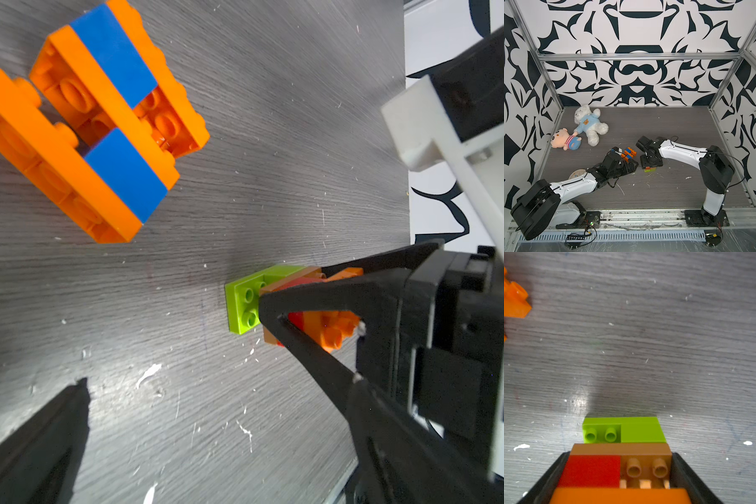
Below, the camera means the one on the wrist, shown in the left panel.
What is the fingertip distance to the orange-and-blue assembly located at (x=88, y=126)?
4.5 in.

